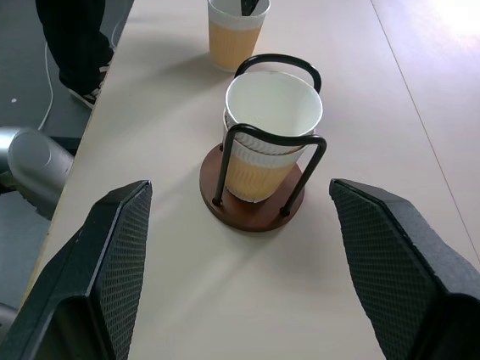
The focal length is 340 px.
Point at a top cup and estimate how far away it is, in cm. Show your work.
Location: (233, 32)
Opposite edges: (208, 18), (257, 36)
Size in pixels = sqrt((257 - 208)^2 + (36 - 18)^2) = 52 px
Actual size ≈ 6.0 cm
Depth = focal length * actual size / size in pixels = 340 * 6.0 / 52 = 39.2 cm
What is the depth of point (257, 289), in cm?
28.1
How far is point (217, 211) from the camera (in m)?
0.30
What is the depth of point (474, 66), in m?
0.48
